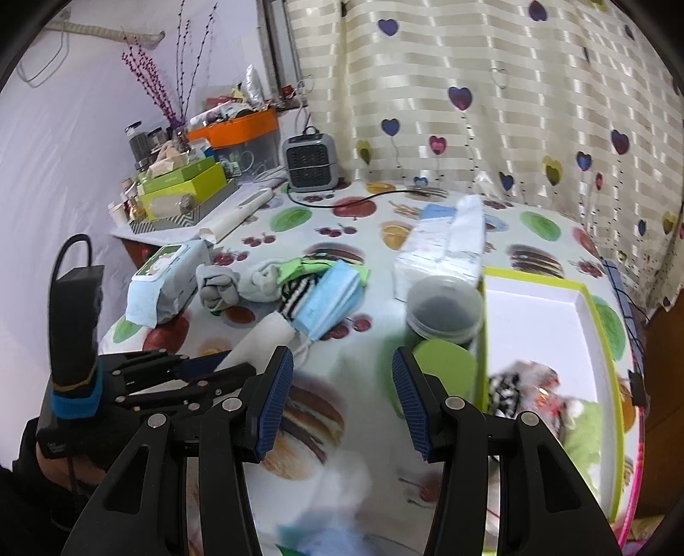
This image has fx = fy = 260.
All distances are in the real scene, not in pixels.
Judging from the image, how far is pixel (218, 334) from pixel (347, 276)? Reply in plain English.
The distance separating pixel (218, 334) and pixel (347, 276) is roughly 0.172 m.
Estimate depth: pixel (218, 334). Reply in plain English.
In camera coordinates, pixel (218, 334) has a depth of 0.292 m.
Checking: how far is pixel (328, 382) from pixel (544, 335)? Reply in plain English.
The distance separating pixel (328, 382) and pixel (544, 335) is roughly 0.238 m.
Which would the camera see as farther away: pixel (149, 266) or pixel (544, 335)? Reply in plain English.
Measured from the camera, the farther of pixel (149, 266) and pixel (544, 335) is pixel (149, 266).
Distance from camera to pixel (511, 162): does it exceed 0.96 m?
nope
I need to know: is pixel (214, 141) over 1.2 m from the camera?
nope
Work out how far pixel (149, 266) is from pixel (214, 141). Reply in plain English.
Pixel (149, 266) and pixel (214, 141) are 0.539 m apart.
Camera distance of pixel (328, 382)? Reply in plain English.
The image puts pixel (328, 382) at a depth of 0.232 m.
